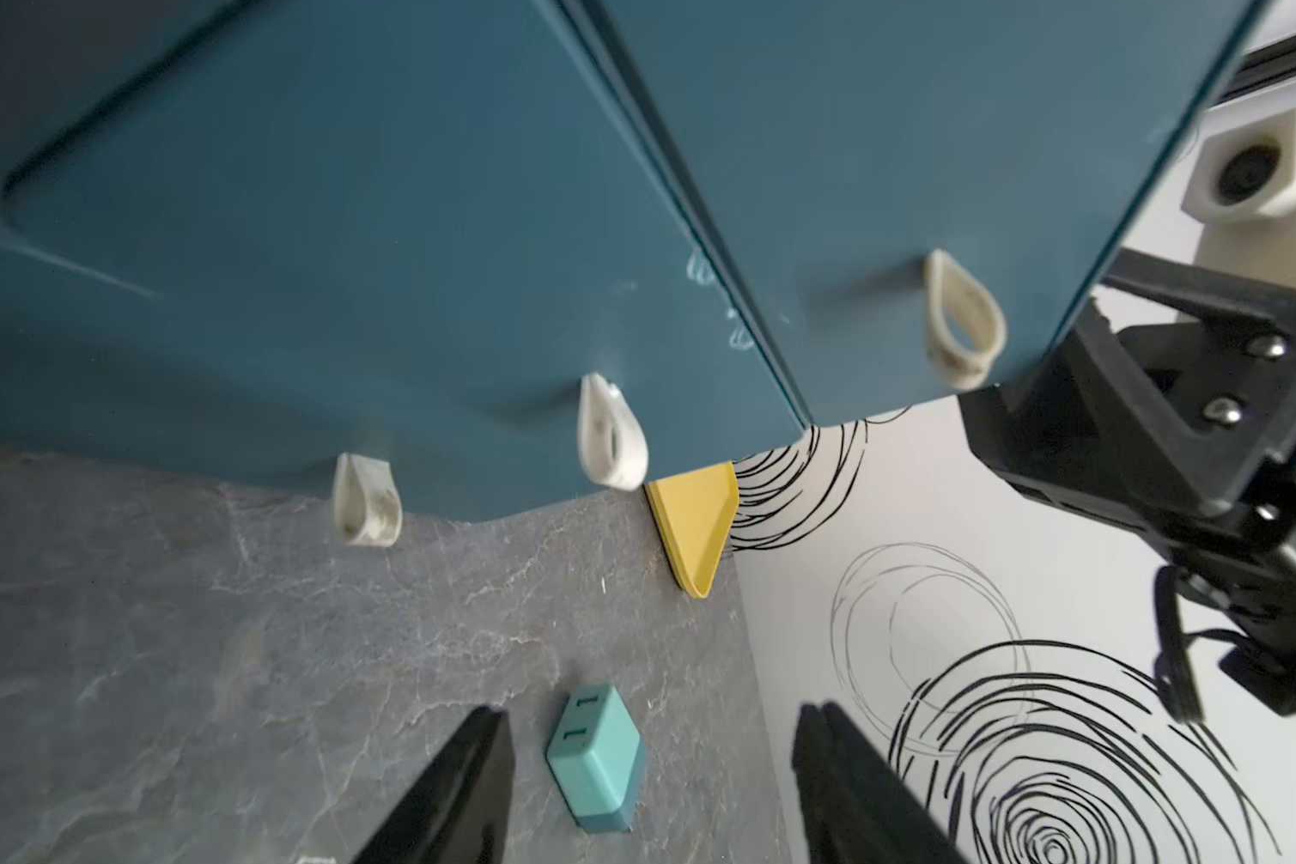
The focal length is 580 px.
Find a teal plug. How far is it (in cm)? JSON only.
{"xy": [596, 774], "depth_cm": 25.5}
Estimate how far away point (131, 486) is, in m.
0.141
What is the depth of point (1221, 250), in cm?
21.2
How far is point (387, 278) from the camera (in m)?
0.084
